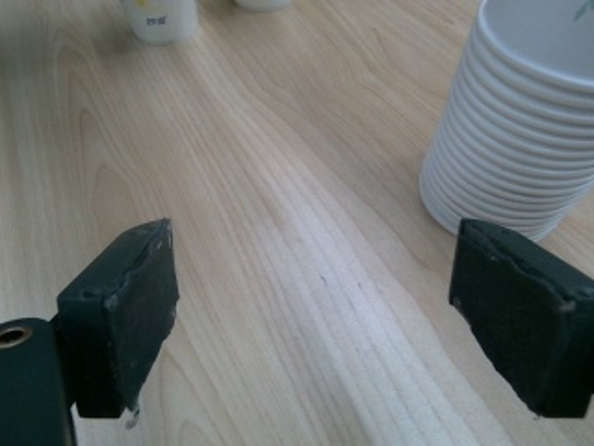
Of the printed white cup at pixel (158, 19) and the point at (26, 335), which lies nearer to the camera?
The point at (26, 335)
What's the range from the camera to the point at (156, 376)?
170 mm
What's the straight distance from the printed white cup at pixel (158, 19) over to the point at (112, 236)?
188 mm
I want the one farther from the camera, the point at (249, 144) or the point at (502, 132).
The point at (249, 144)
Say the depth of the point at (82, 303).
63 mm
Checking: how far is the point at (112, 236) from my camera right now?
211 mm
